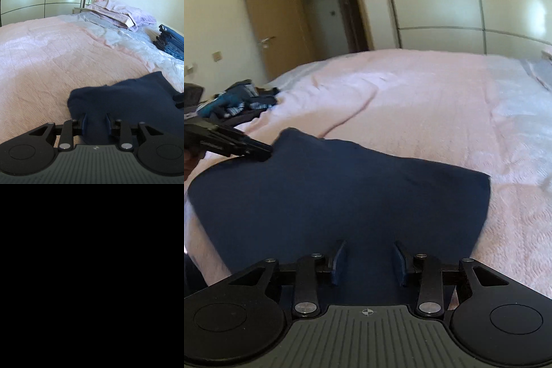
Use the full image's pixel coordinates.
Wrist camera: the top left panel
1. From the camera's point of view, is the pink bedspread near (x=44, y=68) more than 100 mm away?
yes
2. How far is the spot at pixel (x=102, y=25) to the pink bedspread near (x=44, y=68) in mm?
822 mm
3. Estimate the real-world distance between the spot at pixel (x=32, y=85) and the spot at pixel (x=125, y=71). Report lengths in mm.
270 mm
4. Seen from the camera, which is farther off, the spot at pixel (x=109, y=30) or the spot at pixel (x=73, y=15)?
the spot at pixel (x=73, y=15)
5. From where this photo was taken, how far away is the spot at pixel (x=102, y=25) in mm?
841 mm
6. The spot at pixel (x=125, y=71) and the spot at pixel (x=32, y=85): which is further from the camera?
the spot at pixel (x=125, y=71)
